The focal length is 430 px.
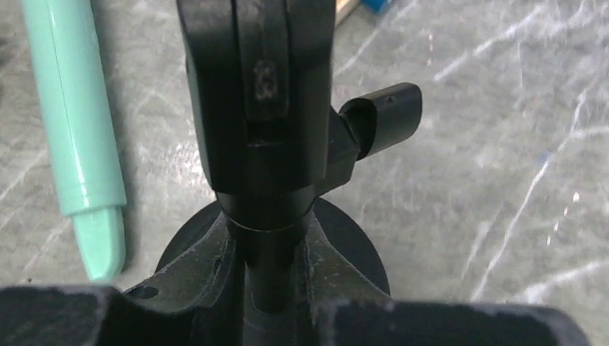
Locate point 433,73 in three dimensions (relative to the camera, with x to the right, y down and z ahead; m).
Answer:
(0.075, -0.058, 0.250)

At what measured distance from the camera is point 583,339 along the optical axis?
0.110 ft

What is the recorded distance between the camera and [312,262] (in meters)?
0.094

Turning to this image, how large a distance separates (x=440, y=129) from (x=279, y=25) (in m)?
0.200

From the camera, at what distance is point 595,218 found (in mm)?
242

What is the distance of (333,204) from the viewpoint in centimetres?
22.5

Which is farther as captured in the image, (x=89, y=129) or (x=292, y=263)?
(x=89, y=129)

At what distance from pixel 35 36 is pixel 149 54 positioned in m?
0.058

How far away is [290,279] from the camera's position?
0.395ft

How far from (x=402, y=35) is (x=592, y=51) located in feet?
0.370

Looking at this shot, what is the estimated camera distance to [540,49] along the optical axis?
0.834ft

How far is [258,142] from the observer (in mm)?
74

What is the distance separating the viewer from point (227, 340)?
0.248 feet

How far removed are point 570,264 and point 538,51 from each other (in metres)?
0.123

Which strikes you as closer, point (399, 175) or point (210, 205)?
point (210, 205)

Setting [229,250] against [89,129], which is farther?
[89,129]

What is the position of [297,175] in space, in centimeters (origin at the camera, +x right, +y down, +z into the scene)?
(-0.1, 0.0, 8.2)
